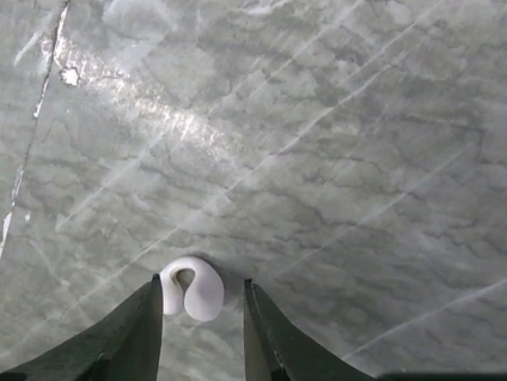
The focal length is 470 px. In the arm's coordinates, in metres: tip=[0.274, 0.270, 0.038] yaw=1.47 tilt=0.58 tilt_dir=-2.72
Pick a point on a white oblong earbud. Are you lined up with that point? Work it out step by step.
White oblong earbud: at (205, 292)
Where the gripper would land: (226, 262)
Offset right in the picture ≈ -0.005 m
Offset up in the picture ≈ -0.008 m
Picture right, in the arm's axes = (cos(yaw), sin(yaw)) = (cos(1.47), sin(1.47)) = (0.101, 0.995)
Picture up, in the arm's axes = (-sin(yaw), cos(yaw)) = (-0.995, 0.101)
Move = offset right × picture right + offset up × picture up = -0.005 × (0.101, 0.995) + (-0.008) × (-0.995, 0.101) = (0.007, -0.006) m
Goal = tip + move = (0.274, 0.270) + (0.007, -0.006) = (0.281, 0.264) m
Distance to move = √(0.007² + (-0.006)²) = 0.009 m
Lined up (within 0.02 m)? 0.009 < 0.02, so yes
